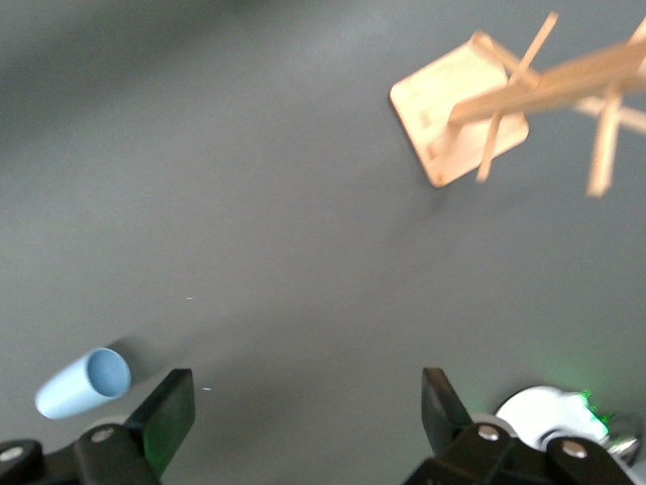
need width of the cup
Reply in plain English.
Approximately 6.9 cm.
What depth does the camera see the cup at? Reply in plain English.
56.7 cm, roughly.
